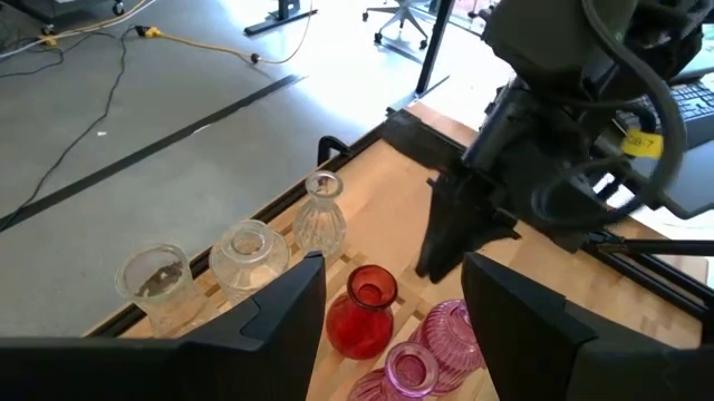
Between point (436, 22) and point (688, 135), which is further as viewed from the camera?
point (436, 22)

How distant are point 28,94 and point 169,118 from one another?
0.82 meters

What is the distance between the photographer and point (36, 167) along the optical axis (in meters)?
1.76

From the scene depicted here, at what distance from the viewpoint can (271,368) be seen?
6.1 cm

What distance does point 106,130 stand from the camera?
1.99 metres

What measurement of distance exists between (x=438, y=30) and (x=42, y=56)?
257.2cm

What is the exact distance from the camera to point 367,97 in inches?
99.25

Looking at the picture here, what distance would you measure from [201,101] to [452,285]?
2162mm

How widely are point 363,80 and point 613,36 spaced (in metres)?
2.62

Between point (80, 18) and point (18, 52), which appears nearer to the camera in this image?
point (18, 52)

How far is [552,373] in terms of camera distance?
0.209ft

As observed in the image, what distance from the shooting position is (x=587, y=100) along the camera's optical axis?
0.22m

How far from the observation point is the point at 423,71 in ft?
8.28

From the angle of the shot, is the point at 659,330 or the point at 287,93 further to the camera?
the point at 287,93

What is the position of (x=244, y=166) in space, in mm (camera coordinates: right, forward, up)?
(-621, 1941, 202)

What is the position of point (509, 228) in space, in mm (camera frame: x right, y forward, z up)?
(112, 271, -19)

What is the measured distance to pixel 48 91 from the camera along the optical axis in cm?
212.6

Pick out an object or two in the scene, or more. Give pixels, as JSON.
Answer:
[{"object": "red vase", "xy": [363, 313]}]
